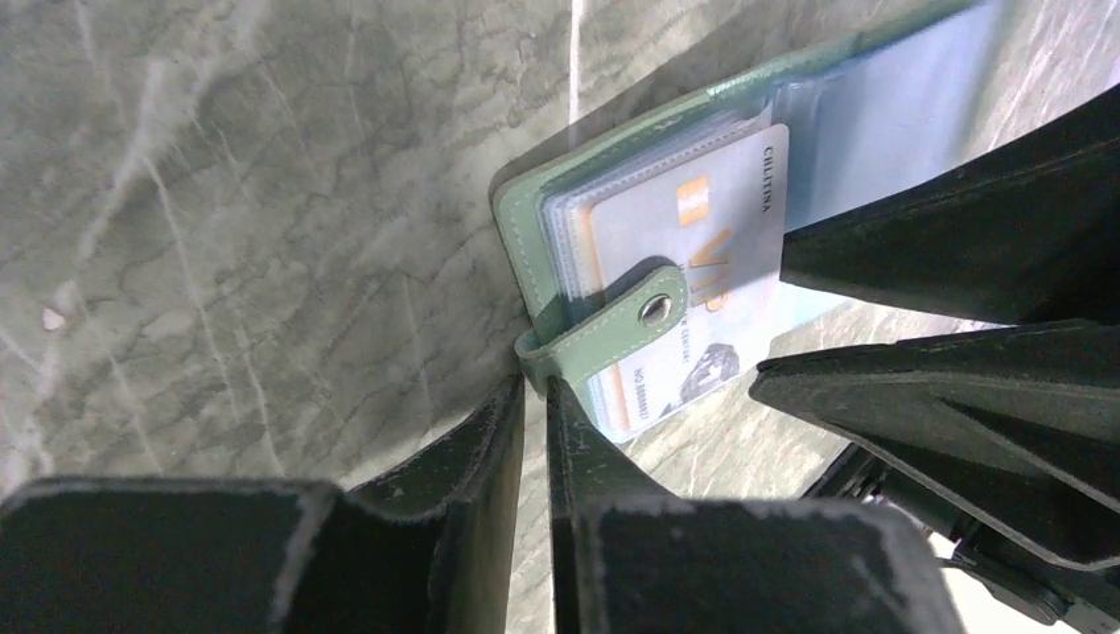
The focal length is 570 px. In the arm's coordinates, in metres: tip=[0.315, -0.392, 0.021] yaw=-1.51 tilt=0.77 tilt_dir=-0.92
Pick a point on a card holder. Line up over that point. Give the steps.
Card holder: at (849, 89)
Going straight down, the gripper lands at: (520, 375)
Gap right in the picture ≈ 0.109 m
Gap up in the picture ≈ 0.067 m
Picture right, in the arm's axes = (cos(yaw), sin(yaw)) = (cos(-1.51), sin(-1.51)) = (0.061, -0.998)
Picture up, in the arm's axes = (-sin(yaw), cos(yaw)) = (0.998, 0.061)
Move = gap right × picture right + gap up × picture up = 0.109 × (0.061, -0.998) + 0.067 × (0.998, 0.061) = (0.074, -0.105) m
New position = tip + move = (0.315, -0.392) + (0.074, -0.105) = (0.389, -0.497) m
Distance to move = √(0.074² + (-0.105)²) = 0.128 m
Lined up already (within 0.02 m)? 0.128 ≥ 0.02, so no
